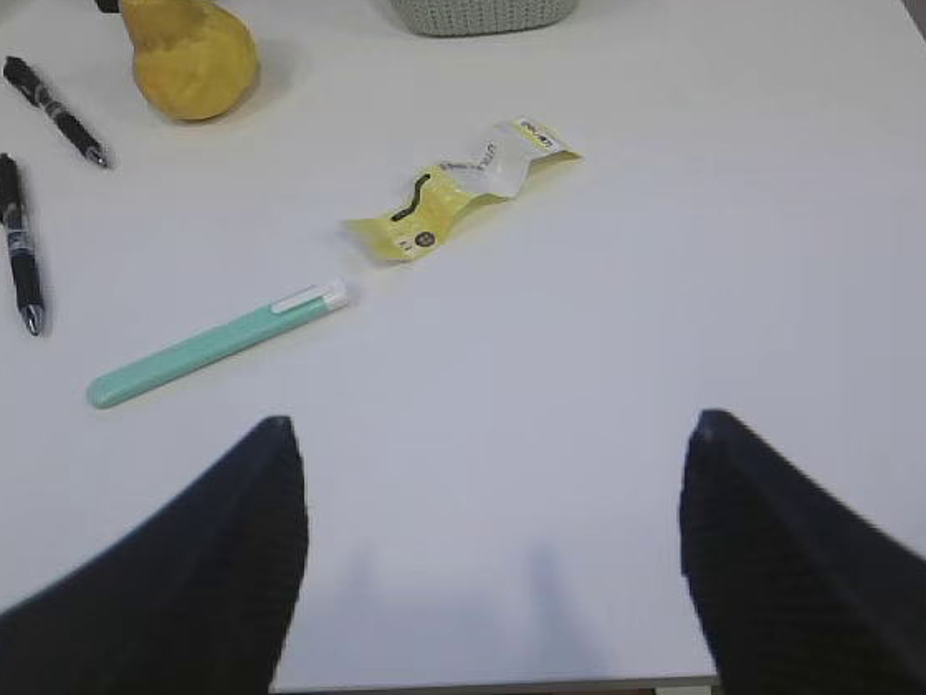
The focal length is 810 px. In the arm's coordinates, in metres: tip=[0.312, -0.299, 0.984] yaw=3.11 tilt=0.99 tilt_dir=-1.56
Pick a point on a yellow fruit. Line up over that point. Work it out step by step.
Yellow fruit: at (197, 53)
Going straight down, the gripper lands at: (518, 647)
Gap right in the picture ~ -0.174 m
Gap up in the picture ~ 0.316 m
Picture right, in the arm's axes = (cos(yaw), sin(yaw)) = (cos(3.11), sin(3.11)) = (-1.000, 0.032)
Picture up, in the arm's axes = (-sin(yaw), cos(yaw)) = (-0.032, -1.000)
Move = gap right * picture right + gap up * picture up = -0.174 * (-1.000, 0.032) + 0.316 * (-0.032, -1.000) = (0.164, -0.322) m
New position = tip + move = (0.312, -0.299) + (0.164, -0.322) = (0.476, -0.621) m
Length of the move = sqrt(0.164**2 + (-0.322)**2) = 0.361 m
Already lined up (within 0.02 m)? 0.361 >= 0.02, so no
